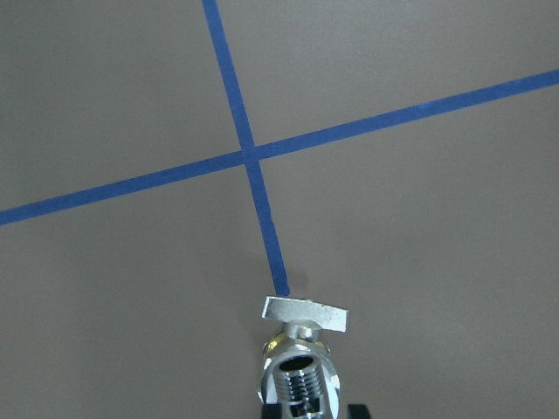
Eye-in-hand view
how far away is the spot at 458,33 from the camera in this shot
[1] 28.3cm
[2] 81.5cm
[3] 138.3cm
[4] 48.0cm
1
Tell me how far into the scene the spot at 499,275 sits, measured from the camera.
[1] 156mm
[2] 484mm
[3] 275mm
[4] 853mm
3
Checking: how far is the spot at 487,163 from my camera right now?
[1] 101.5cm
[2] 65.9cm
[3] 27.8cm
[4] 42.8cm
3
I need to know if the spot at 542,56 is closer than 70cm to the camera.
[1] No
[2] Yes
2
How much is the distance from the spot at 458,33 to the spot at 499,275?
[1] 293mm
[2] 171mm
2
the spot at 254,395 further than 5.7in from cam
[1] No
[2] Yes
2
